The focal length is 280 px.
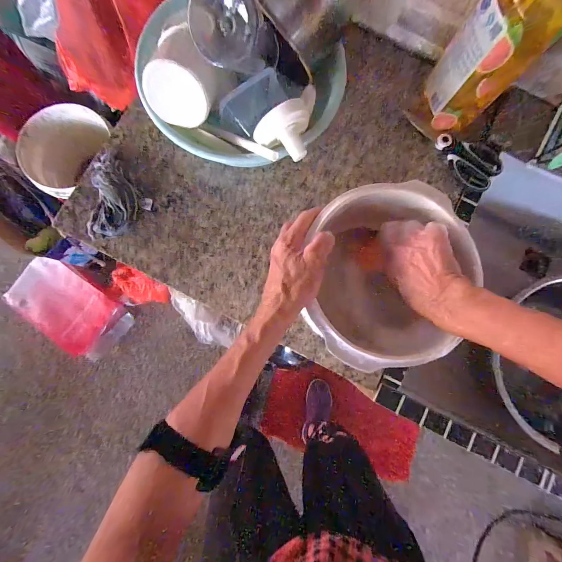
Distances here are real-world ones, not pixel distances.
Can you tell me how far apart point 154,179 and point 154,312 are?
77.2cm

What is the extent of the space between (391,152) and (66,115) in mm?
983

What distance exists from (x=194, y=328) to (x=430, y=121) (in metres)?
0.93

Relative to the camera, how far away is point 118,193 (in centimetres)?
44.1

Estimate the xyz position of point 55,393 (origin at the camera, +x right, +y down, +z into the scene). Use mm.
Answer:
(-808, 404, 1000)

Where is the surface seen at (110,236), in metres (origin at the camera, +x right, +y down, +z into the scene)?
(-0.277, -0.073, 0.454)

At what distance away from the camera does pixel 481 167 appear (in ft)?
1.63

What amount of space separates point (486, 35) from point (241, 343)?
496 millimetres

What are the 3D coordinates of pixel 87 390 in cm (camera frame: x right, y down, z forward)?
(-74.2, 41.9, 107.3)

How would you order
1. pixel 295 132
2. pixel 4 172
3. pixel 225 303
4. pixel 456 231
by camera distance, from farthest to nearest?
pixel 4 172 → pixel 225 303 → pixel 295 132 → pixel 456 231

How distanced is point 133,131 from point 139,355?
2.965 feet

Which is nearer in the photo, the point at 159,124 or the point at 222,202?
the point at 159,124

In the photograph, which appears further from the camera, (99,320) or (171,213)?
(99,320)

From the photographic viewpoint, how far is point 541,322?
224mm

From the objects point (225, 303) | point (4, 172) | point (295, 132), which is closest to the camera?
point (295, 132)

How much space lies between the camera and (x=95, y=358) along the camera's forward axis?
108.1 centimetres

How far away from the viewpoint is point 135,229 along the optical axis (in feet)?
1.52

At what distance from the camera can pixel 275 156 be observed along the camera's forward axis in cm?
36.9

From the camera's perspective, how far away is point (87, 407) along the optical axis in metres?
1.06

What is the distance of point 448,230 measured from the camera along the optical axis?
0.33 meters

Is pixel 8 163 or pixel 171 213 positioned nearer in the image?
pixel 171 213

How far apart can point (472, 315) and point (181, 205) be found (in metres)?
0.45

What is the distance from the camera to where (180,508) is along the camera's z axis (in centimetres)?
22.7
